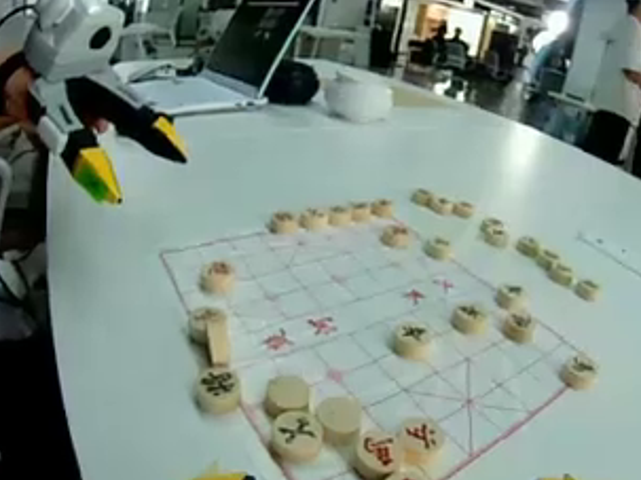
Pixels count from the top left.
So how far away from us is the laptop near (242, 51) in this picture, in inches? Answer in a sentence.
The z-distance from the camera to the laptop near (242, 51) is 37.3 in.
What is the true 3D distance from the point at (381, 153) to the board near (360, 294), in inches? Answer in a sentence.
The Euclidean distance from the point at (381, 153) to the board near (360, 294) measures 15.5 in.
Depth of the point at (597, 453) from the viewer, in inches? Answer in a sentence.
The distance between the camera and the point at (597, 453) comes out to 8.4 in.
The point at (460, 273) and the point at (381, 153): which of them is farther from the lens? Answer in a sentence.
Comparing the point at (460, 273) with the point at (381, 153), the object at greater depth is the point at (381, 153).
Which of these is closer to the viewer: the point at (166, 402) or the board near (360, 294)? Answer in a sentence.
Between the point at (166, 402) and the board near (360, 294), the one more in the foreground is the point at (166, 402).
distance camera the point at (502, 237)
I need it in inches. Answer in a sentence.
The image puts the point at (502, 237) at a depth of 17.7 in.
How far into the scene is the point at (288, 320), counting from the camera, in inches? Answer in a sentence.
The depth of the point at (288, 320) is 12.2 in.
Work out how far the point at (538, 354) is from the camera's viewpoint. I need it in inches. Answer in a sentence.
The distance from the camera to the point at (538, 354) is 11.7 in.
